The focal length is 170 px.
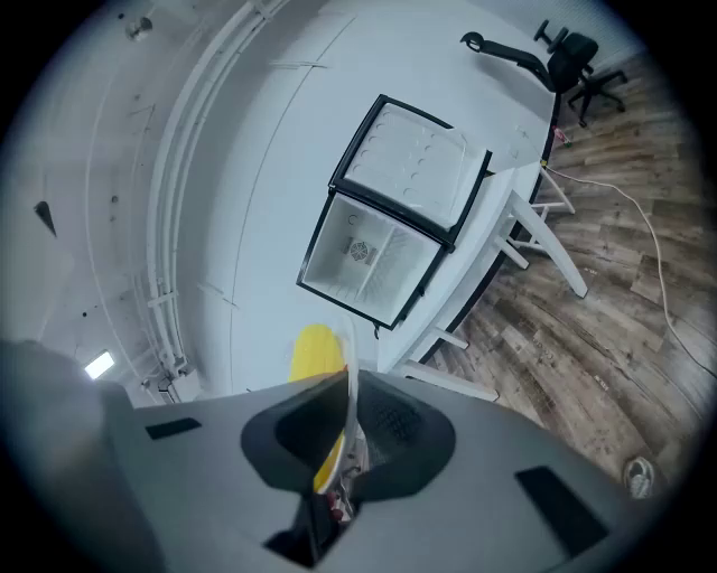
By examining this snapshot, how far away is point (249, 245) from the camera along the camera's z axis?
139.8cm

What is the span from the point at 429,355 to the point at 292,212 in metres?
1.756

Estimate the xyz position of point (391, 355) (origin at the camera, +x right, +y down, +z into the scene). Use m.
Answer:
(0.155, 0.274, 0.652)

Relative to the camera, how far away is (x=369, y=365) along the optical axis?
63.83 inches

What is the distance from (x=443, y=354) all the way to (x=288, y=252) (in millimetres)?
1600

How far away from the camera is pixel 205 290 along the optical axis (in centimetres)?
165.4

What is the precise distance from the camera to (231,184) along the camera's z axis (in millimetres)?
1214

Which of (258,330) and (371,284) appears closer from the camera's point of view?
(371,284)

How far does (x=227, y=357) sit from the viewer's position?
198.2cm

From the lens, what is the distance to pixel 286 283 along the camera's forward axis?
147.0 centimetres

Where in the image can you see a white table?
(510, 197)

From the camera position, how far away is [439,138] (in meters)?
0.426

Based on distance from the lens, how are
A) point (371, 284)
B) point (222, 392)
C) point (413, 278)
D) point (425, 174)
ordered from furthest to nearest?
point (222, 392) → point (371, 284) → point (413, 278) → point (425, 174)

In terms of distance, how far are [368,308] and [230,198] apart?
160.4cm

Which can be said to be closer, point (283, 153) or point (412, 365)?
point (412, 365)

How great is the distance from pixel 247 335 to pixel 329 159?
197.3 cm

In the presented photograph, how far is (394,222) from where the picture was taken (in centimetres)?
56.0

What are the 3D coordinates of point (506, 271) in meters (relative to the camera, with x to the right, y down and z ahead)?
(1.154, -0.124, 1.017)
